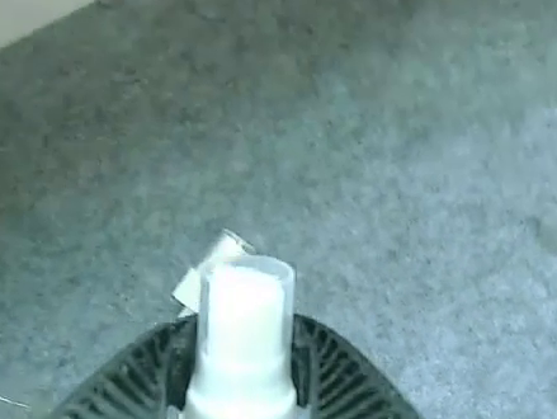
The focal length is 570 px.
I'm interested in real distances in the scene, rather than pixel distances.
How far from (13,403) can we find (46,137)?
14.2cm

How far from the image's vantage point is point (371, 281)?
0.270 meters

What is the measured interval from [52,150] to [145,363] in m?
0.240

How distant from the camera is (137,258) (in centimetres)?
29.4

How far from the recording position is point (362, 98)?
29.1cm

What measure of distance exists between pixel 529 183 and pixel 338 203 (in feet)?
0.291

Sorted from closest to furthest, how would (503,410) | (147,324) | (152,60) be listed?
(503,410) < (147,324) < (152,60)

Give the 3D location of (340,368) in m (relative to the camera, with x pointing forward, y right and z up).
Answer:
(0.109, 0.012, -0.030)

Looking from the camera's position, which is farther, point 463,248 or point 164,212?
point 164,212

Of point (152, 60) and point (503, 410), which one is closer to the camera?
point (503, 410)

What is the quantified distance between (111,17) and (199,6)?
0.174ft

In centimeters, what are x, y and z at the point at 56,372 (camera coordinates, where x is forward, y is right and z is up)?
(28.7, -11.2, -8.3)

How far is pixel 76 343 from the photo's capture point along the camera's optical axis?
0.289 meters

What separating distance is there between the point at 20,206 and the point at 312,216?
0.161 meters

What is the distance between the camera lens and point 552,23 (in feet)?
0.926

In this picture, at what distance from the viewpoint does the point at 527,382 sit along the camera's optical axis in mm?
249

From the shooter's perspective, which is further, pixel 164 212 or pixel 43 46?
pixel 43 46

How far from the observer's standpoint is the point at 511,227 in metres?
0.265

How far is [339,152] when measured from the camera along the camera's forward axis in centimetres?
28.7

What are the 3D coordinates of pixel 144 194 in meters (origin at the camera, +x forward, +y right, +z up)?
(0.301, -0.071, 0.008)

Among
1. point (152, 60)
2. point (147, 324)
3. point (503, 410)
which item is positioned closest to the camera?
point (503, 410)

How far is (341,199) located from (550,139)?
0.329 ft

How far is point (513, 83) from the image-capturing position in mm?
280
